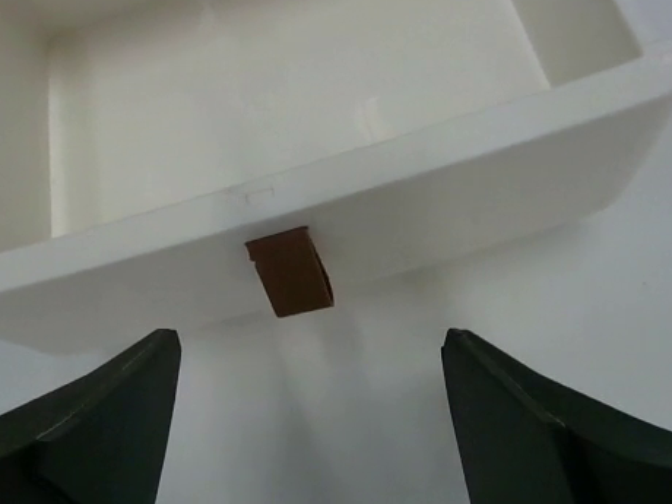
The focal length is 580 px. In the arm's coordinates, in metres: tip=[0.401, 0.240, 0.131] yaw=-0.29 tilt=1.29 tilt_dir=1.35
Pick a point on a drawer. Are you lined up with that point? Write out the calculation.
Drawer: pixel (501, 180)
Where the gripper would land, going straight down: (376, 429)
Offset right in the picture ~ 0.057 m
Offset up in the picture ~ 0.057 m
Picture right, in the arm's axes = (cos(yaw), sin(yaw)) = (cos(-0.29), sin(-0.29)) = (0.958, -0.286)
Picture up, in the arm's axes = (-sin(yaw), cos(yaw)) = (0.286, 0.958)
Move = offset right * picture right + offset up * picture up = 0.057 * (0.958, -0.286) + 0.057 * (0.286, 0.958) = (0.071, 0.038) m
Goal = tip + move = (0.401, 0.240) + (0.071, 0.038) = (0.472, 0.278) m
Length of the move = sqrt(0.071**2 + 0.038**2) = 0.081 m
Lined up (within 0.02 m)? 0.081 >= 0.02, so no
